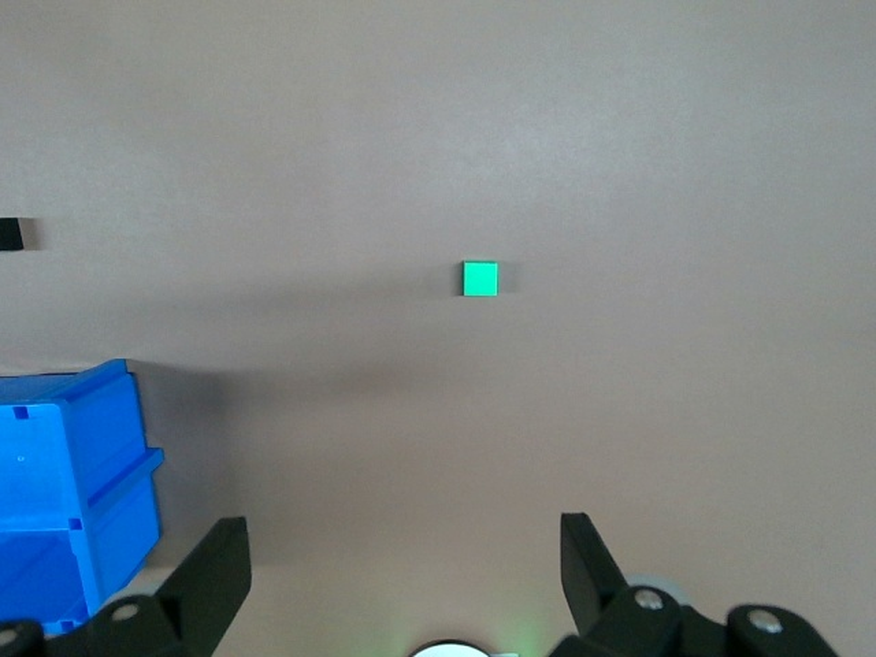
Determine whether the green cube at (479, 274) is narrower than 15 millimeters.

No.

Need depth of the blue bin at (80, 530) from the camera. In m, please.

0.515

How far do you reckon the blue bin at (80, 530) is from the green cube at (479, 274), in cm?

47.2

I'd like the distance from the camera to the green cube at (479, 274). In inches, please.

22.0

